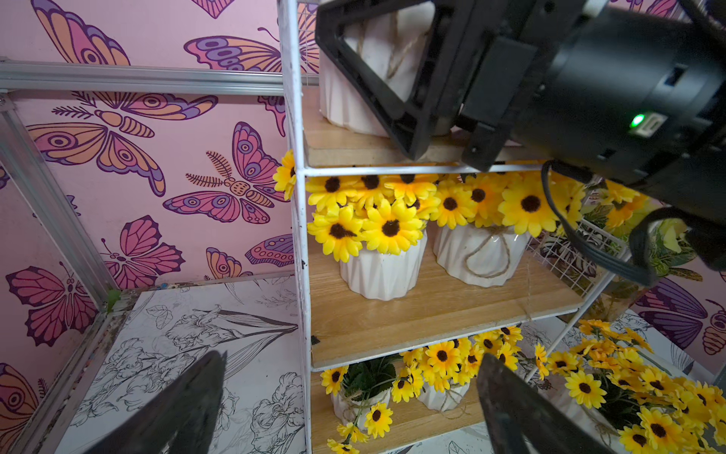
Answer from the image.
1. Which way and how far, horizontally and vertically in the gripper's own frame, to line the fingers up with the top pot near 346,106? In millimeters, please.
Left 3 millimeters and up 78 millimeters.
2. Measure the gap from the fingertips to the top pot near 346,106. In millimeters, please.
122 millimeters.
